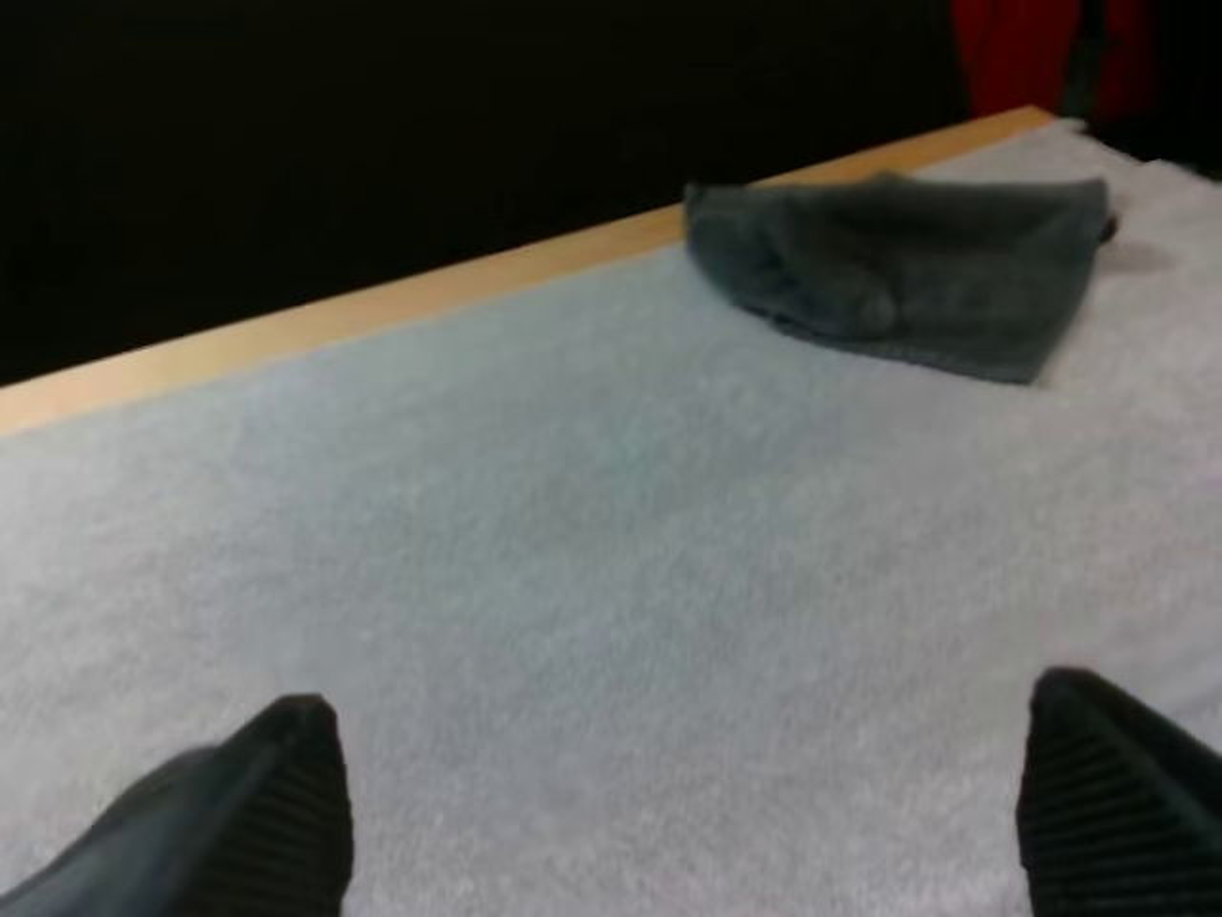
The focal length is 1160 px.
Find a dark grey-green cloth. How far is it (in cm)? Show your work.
Location: (957, 277)
Endpoints: (703, 272), (1087, 282)
Size in pixels = √((1087 - 703)² + (282 - 272)²) = 384 px
Physical size ≈ 22.3 cm
Depth = focal length × physical size / size in pixels = 1160 × 22.3 / 384 = 67.4 cm
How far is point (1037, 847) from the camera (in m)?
0.10
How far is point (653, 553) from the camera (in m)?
0.53
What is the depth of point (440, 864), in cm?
40.8
